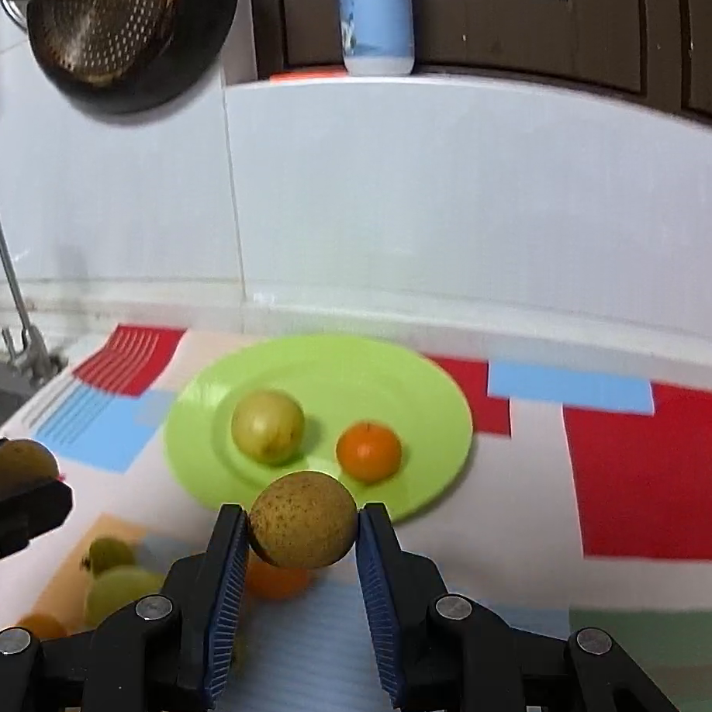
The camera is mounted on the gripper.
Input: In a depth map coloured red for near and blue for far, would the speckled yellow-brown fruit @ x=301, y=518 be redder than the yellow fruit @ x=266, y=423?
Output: yes
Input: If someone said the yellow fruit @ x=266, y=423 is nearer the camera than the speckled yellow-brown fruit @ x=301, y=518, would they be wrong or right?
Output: wrong
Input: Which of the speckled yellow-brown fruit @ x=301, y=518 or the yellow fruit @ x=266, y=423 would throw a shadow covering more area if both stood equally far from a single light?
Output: the yellow fruit
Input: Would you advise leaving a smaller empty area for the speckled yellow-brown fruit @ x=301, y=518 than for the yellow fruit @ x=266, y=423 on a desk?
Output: yes
